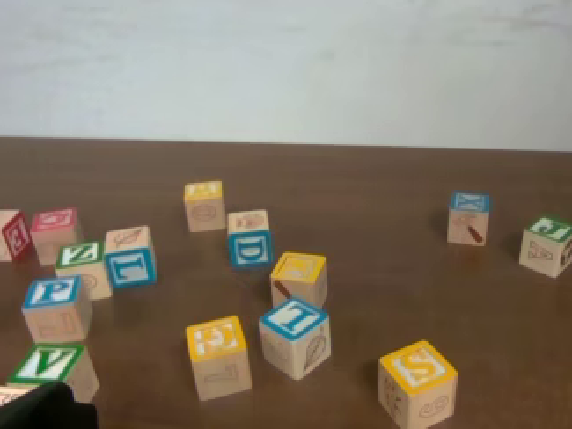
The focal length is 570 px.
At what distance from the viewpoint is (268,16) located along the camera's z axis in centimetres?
59.1

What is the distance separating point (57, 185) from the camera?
1.956ft

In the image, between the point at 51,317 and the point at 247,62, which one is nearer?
the point at 51,317

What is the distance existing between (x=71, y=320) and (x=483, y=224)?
0.30 m

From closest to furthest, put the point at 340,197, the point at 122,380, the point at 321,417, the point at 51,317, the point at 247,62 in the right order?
the point at 321,417 → the point at 122,380 → the point at 51,317 → the point at 340,197 → the point at 247,62

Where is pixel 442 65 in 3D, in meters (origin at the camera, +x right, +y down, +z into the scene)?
(0.164, -0.155, 0.579)

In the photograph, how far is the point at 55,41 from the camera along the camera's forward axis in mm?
650

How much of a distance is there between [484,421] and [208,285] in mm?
218

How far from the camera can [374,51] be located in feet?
1.93

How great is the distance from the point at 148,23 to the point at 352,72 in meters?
0.22

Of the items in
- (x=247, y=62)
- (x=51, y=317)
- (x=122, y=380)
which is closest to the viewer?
(x=122, y=380)

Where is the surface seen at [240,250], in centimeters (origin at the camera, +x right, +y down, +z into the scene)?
(-3.3, 2.7, 44.1)

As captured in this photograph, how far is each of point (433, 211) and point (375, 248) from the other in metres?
0.08

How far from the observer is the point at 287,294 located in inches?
15.12

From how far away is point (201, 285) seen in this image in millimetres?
431

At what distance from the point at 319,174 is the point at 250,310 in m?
0.22

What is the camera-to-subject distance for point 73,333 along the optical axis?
1.268 feet

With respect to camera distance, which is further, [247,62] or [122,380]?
[247,62]

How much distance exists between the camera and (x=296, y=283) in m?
0.38

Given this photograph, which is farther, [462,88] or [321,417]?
[462,88]

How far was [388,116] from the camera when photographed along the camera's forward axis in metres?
0.62

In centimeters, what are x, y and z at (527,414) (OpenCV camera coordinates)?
(13.3, 11.0, 30.1)
